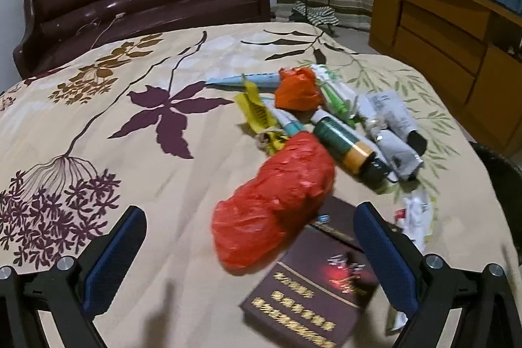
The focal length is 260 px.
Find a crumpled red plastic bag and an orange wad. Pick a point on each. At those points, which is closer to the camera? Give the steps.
Crumpled red plastic bag: at (274, 203), depth ≈ 13.9 cm
Orange wad: at (297, 92), depth ≈ 22.5 cm
Depths: 13.9 < 22.5
Closer: crumpled red plastic bag
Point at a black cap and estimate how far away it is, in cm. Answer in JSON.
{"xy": [374, 171], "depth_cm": 17.2}
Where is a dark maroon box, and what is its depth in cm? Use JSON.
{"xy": [312, 295], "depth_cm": 10.7}
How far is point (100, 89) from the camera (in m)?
0.317
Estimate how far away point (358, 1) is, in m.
1.891
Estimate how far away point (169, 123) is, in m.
0.246
